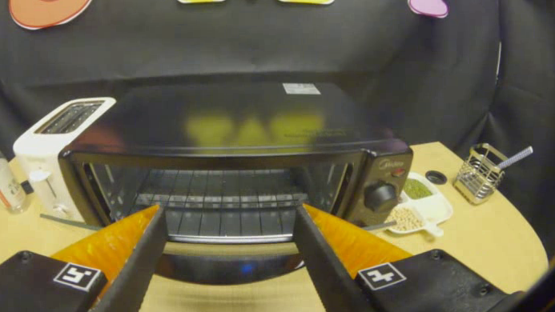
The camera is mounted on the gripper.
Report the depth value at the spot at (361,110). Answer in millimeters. 301mm
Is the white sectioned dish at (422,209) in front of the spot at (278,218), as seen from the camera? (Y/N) N
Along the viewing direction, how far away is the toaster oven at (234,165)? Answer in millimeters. 205mm
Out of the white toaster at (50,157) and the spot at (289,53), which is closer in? The white toaster at (50,157)
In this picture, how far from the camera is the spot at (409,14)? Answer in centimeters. 50.4cm
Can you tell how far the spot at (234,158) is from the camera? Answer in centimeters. 20.1cm
